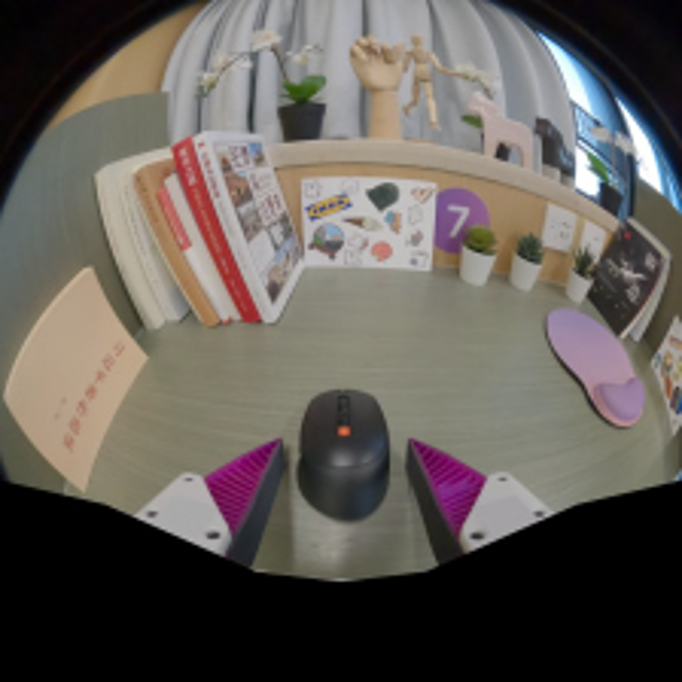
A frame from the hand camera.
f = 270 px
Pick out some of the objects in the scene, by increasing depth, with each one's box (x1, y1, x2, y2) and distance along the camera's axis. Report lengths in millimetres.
1. black computer mouse: [298, 390, 390, 521], 163 mm
2. book: [134, 158, 231, 326], 192 mm
3. book: [158, 174, 241, 320], 216 mm
4. book: [170, 137, 262, 323], 220 mm
5. book: [192, 131, 304, 323], 247 mm
6. small potted succulent: [460, 225, 496, 286], 350 mm
7. small potted succulent: [508, 234, 545, 292], 350 mm
8. purple round card: [435, 189, 490, 253], 367 mm
9. sticker sheet: [301, 177, 438, 271], 390 mm

